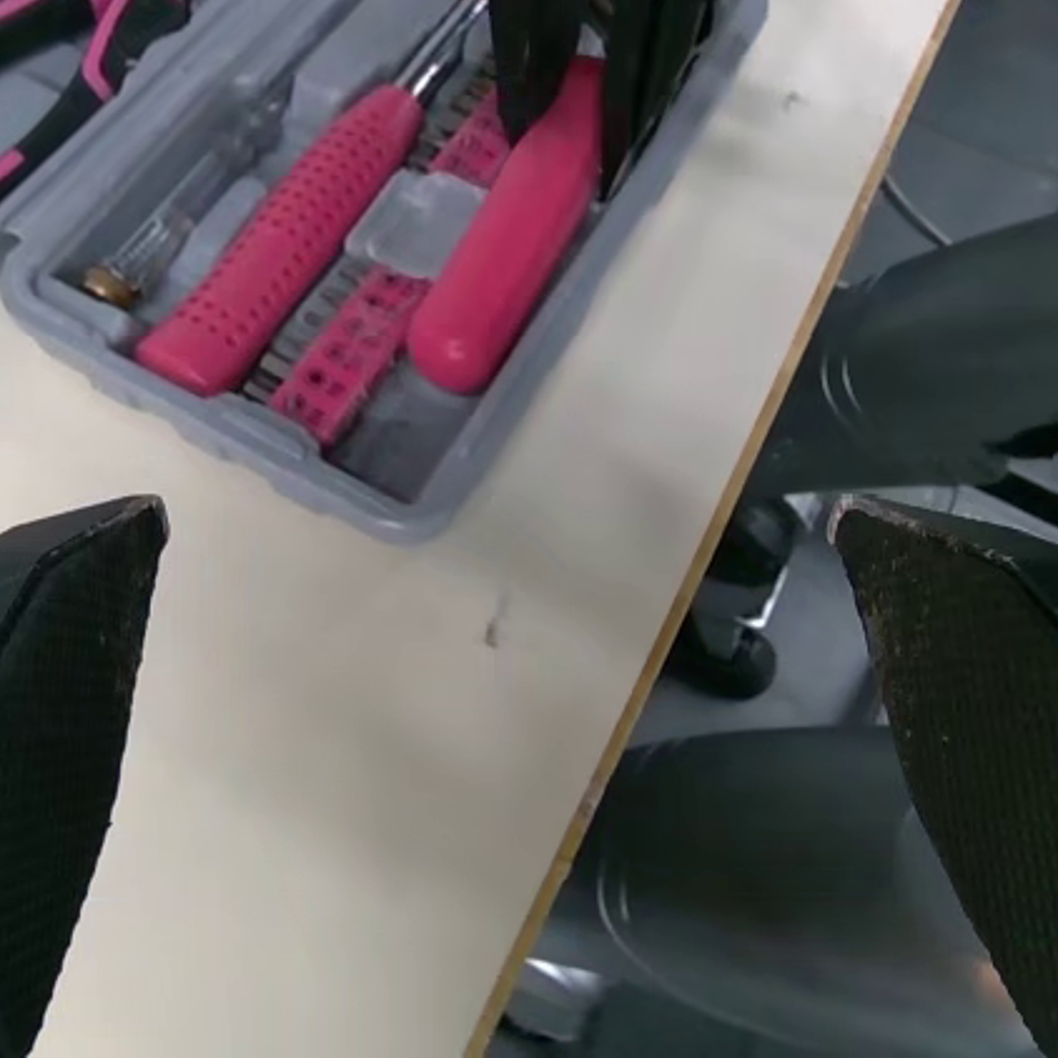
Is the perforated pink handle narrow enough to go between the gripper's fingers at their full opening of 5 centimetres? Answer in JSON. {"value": true}
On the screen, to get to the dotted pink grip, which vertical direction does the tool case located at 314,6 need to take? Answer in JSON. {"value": "down"}
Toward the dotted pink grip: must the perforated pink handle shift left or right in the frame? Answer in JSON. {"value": "left"}
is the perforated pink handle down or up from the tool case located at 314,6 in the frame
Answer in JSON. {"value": "down"}
